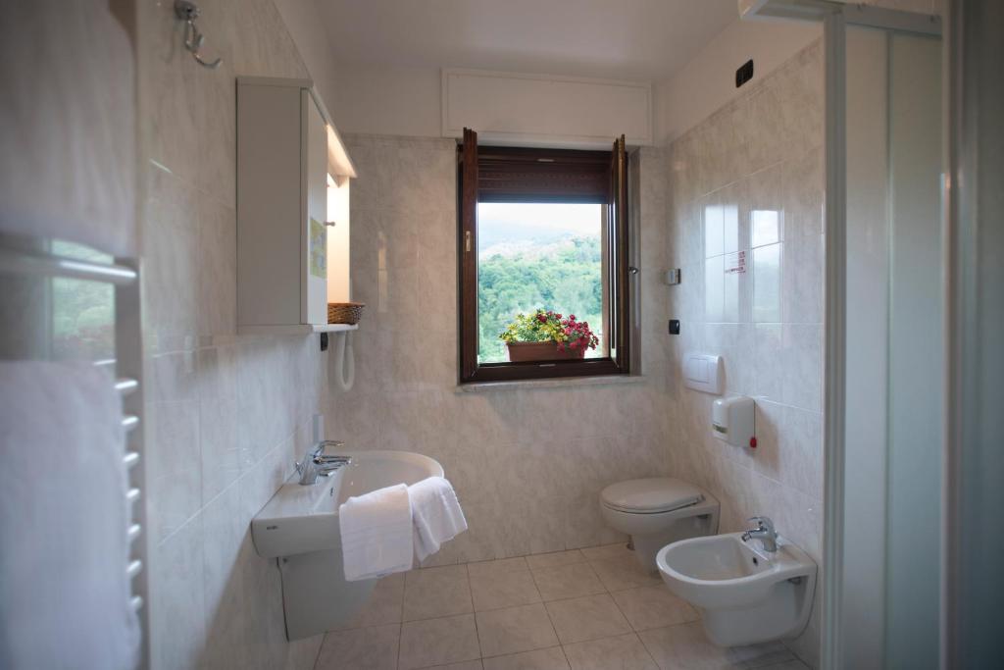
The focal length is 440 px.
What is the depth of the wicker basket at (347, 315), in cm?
167.3
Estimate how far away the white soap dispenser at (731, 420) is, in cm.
198.0
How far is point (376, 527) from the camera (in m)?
1.17
